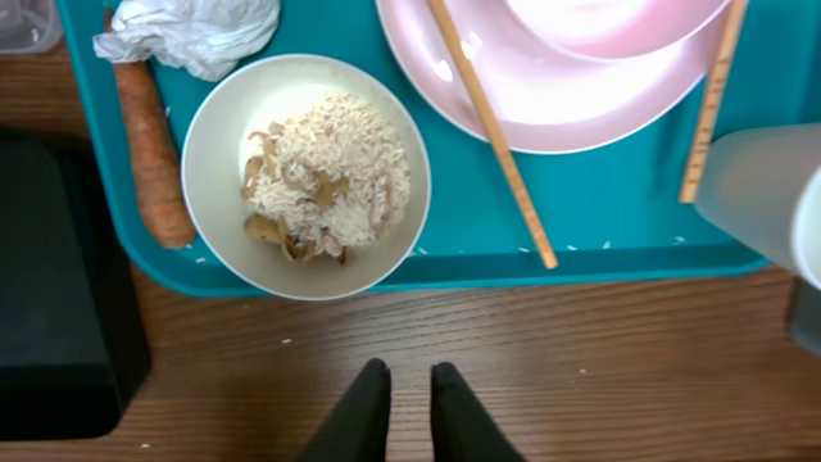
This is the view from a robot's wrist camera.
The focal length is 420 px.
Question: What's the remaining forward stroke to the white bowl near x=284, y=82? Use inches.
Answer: 5.9 in

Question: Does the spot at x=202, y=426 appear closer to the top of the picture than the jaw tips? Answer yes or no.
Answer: No

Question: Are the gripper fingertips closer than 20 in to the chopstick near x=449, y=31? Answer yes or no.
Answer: Yes

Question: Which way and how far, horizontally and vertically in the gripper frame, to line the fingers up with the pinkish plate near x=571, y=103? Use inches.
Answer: Right: 3.5 in, up: 1.4 in

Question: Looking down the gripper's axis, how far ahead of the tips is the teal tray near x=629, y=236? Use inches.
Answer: 6.4 in

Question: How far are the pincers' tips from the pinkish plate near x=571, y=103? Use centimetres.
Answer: 19.3 cm

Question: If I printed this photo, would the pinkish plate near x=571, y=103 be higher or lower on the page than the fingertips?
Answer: Higher

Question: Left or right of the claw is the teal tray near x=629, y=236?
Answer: Right

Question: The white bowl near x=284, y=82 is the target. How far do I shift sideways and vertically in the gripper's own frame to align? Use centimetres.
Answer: Left: 6.4 cm, up: 4.8 cm

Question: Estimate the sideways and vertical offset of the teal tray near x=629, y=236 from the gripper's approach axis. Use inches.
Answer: Right: 5.4 in, down: 1.8 in

